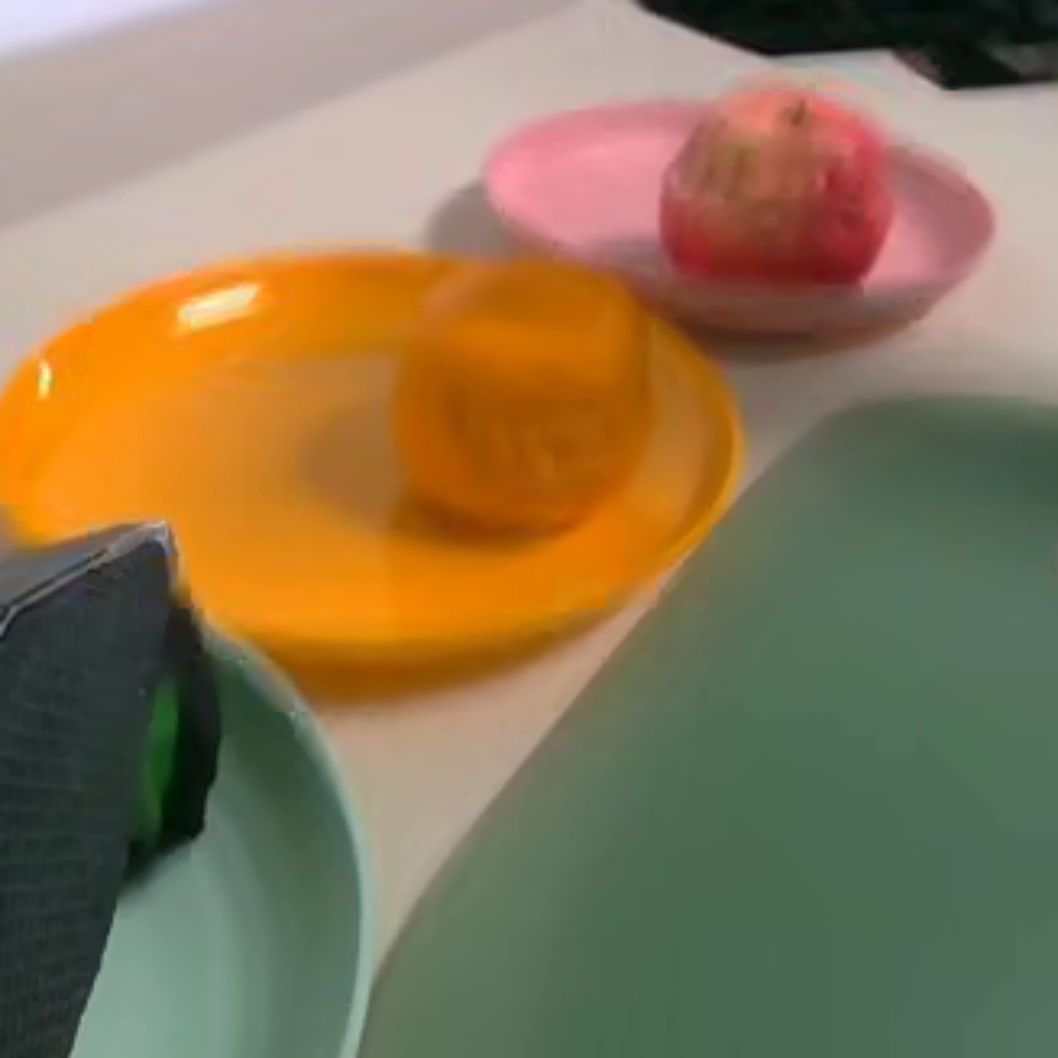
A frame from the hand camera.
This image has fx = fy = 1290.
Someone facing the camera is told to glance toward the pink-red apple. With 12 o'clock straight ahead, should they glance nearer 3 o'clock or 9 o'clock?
9 o'clock

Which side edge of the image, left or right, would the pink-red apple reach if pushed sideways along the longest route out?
Left

